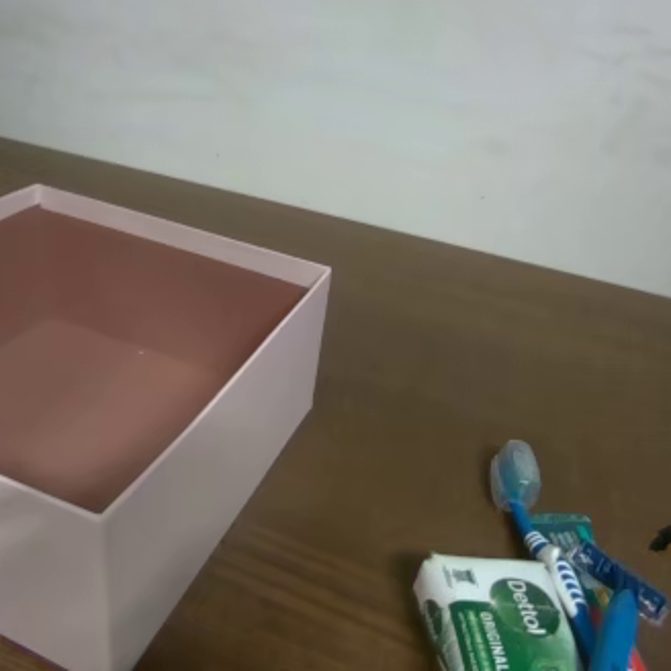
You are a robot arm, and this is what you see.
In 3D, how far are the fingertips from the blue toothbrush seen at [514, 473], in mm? 262 millimetres
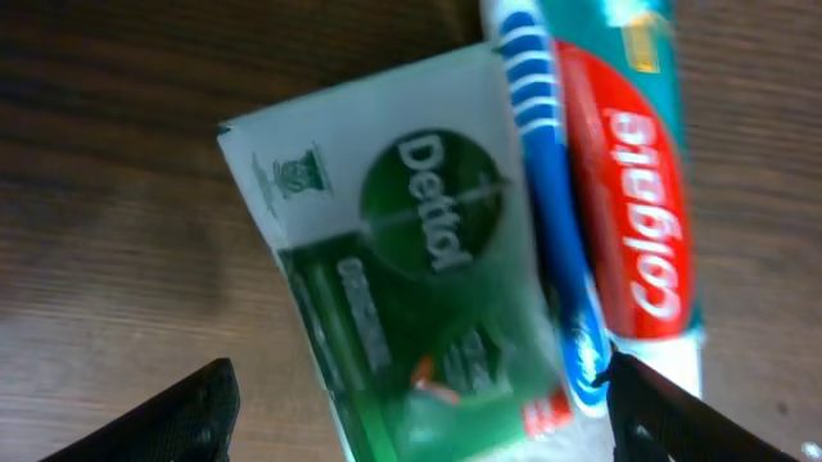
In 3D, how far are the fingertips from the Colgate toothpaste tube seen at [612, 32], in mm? 83 millimetres
